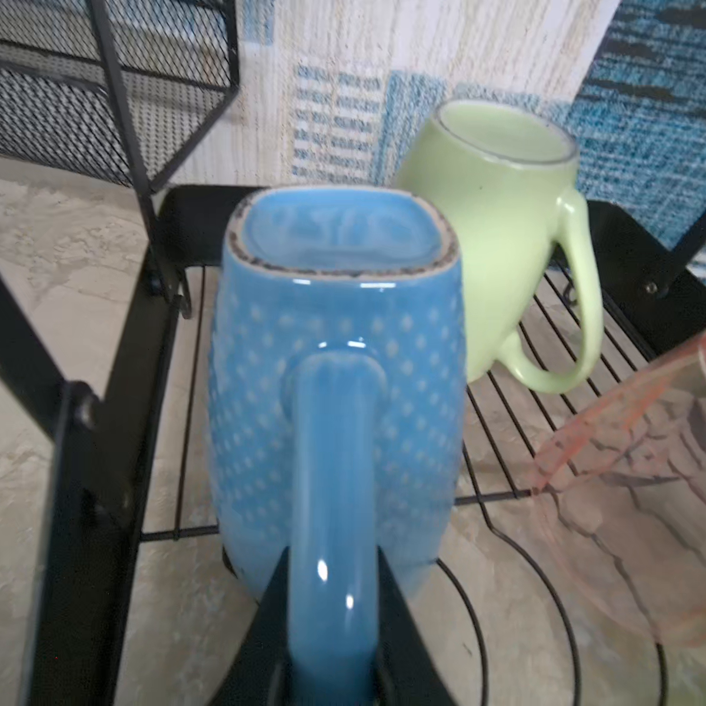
Query: How far forward of the tool tip is the pale green mug, along the tool axis? Measure in cm. Round it.
Result: 8cm.
Query: Tell me if the tool tip is pointed at the pale green mug with no more than 5cm of miss.
Result: No.
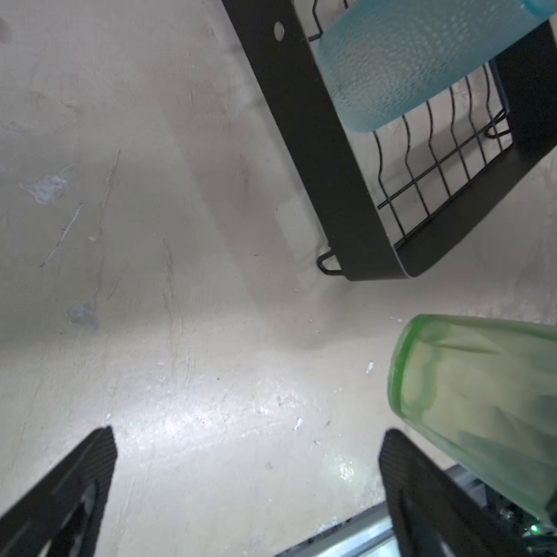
Query: How far forward of the tool tip is the rack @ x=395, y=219, along the tool axis? Measure in cm. Round it.
Result: 21cm.
